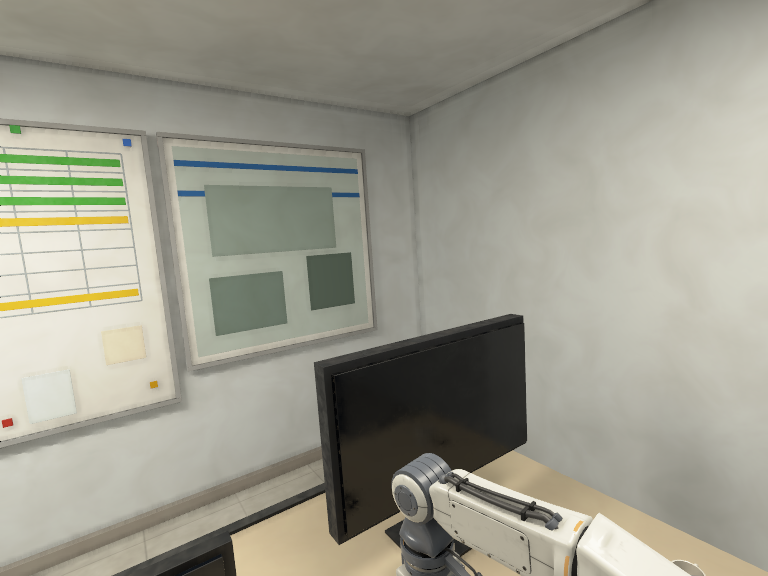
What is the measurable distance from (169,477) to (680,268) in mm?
3487

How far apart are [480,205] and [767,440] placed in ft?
7.17

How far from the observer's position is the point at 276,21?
6.699 ft

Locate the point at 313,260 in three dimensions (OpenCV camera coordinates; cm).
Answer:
(-57.8, -22.6, 324.7)

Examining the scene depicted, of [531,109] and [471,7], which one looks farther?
[531,109]

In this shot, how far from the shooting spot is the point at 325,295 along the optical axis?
3329mm

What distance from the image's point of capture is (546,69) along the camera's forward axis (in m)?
2.60

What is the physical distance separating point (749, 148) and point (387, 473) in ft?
7.13

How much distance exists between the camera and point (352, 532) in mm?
1178

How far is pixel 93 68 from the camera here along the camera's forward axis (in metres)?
2.41

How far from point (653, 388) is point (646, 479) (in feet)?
1.92

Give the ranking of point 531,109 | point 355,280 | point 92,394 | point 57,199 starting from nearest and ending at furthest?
point 57,199 < point 92,394 < point 531,109 < point 355,280

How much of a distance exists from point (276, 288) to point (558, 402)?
2.25 m

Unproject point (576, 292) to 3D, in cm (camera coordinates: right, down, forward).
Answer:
(127.4, 3.0, 262.0)

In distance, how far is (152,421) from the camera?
2.71 m

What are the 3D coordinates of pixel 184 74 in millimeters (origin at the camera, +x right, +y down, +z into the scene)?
(-1298, -1389, 2576)

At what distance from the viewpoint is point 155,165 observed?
8.629 feet

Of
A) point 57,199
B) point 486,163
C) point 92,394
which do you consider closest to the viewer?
point 57,199

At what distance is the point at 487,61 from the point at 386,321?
2257mm

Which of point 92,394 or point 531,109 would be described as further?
point 531,109

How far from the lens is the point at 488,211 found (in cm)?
313.7

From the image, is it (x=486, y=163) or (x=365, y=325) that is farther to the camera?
(x=365, y=325)

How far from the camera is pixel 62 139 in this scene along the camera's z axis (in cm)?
231.6
